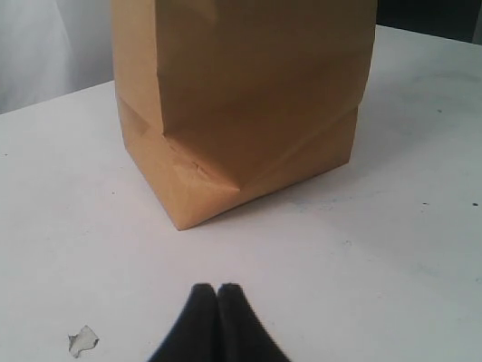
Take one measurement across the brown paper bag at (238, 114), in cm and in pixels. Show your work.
Real size ≈ 25.3 cm
Edge pixels: (120, 114), (356, 114)
Apparent size = 356 − 120 = 236 px
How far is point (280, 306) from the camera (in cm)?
33.4
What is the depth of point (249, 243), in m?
0.398
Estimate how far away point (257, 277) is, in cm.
36.1
